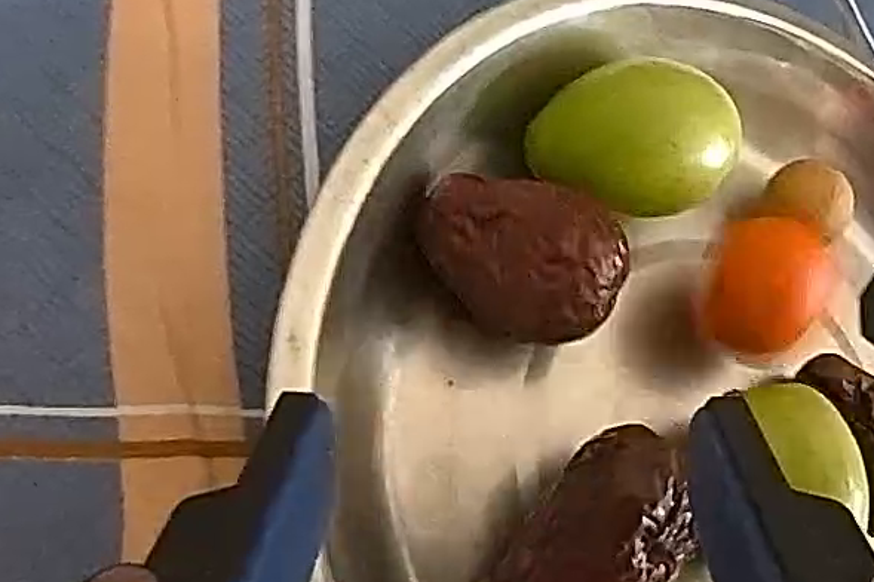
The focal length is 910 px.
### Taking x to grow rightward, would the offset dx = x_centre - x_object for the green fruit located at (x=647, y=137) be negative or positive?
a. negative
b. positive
a

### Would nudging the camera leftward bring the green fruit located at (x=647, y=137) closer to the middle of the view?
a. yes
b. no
b

